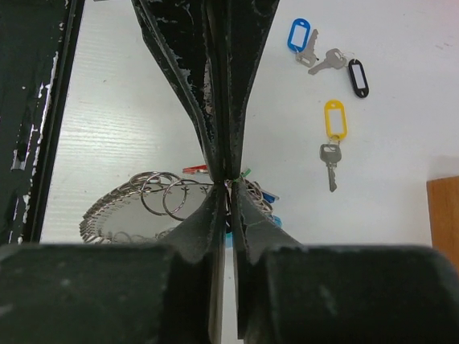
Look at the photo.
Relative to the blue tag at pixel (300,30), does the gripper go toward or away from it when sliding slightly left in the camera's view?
Away from
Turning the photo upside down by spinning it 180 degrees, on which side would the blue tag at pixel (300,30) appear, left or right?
Left
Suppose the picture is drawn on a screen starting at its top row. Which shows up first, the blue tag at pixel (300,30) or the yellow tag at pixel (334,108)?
The blue tag
